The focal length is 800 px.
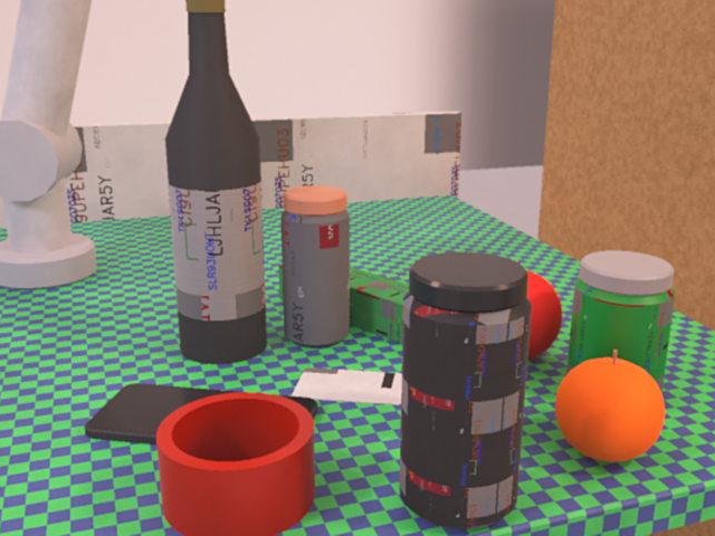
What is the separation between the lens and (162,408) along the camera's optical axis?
1.947ft

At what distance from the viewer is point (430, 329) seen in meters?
0.431

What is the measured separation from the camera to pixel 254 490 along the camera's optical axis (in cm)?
44.9

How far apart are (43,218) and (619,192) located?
776 millimetres

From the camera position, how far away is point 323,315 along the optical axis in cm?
70.0

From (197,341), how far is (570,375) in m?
0.314

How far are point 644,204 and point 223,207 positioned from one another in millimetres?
689

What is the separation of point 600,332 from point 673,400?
9.0 centimetres

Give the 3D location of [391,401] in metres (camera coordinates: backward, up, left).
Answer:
(-0.618, -0.103, -0.026)

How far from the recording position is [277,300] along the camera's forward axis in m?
0.830

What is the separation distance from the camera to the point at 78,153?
35.49 inches

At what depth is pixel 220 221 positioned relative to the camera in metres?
0.646

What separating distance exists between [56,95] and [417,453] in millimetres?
573

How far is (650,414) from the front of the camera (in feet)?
1.664

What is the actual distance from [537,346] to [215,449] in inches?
11.03

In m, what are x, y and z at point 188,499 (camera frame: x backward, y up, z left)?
(-0.454, -0.130, 0.095)

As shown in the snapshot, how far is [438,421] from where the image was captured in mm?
444

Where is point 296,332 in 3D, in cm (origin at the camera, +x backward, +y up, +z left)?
(-71.0, -5.7, 5.4)
